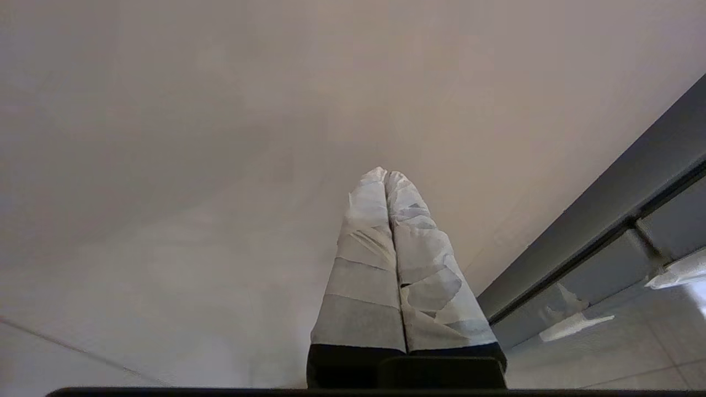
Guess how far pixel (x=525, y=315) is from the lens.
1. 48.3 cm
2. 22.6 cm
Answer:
1.
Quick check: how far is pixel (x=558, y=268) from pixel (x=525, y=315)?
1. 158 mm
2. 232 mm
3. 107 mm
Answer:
3.
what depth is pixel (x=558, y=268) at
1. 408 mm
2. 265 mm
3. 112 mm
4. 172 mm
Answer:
1.
